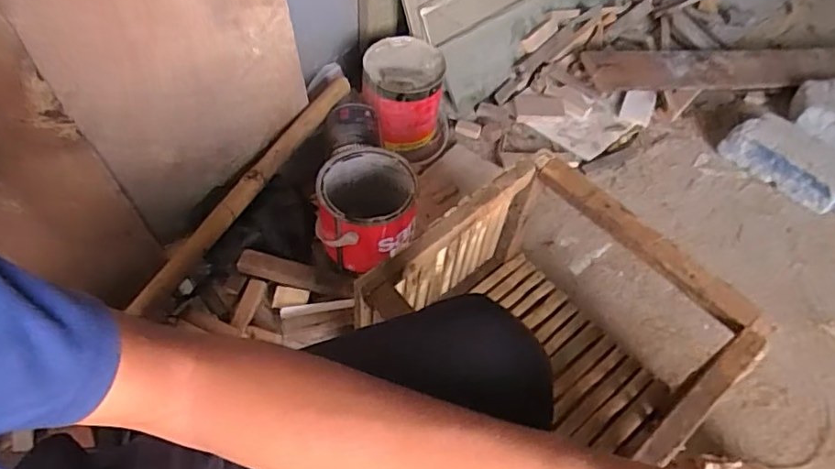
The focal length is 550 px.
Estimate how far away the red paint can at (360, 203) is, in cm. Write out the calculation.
Endpoints: (364, 146), (364, 274)
Physical size: about 20.0 cm
Apparent size = 274 - 146 = 128 px
Depth = focal length * physical size / apparent size = 550 * 20.0 / 128 = 85.9 cm
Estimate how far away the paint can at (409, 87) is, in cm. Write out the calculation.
Endpoints: (403, 35), (403, 153)
Physical size: about 22.9 cm
Apparent size = 153 - 35 = 118 px
Depth = focal length * physical size / apparent size = 550 * 22.9 / 118 = 106.7 cm
